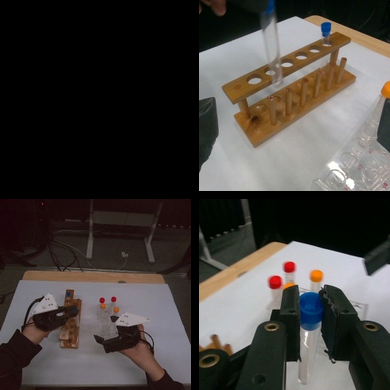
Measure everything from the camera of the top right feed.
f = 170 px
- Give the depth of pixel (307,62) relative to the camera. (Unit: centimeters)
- 27.6 cm
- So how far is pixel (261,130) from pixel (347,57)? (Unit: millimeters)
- 281 mm
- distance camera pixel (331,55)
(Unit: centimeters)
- 34.6 cm
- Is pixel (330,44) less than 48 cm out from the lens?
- Yes
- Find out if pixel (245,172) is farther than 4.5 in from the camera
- Yes
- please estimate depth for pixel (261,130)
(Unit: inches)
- 10.6 in
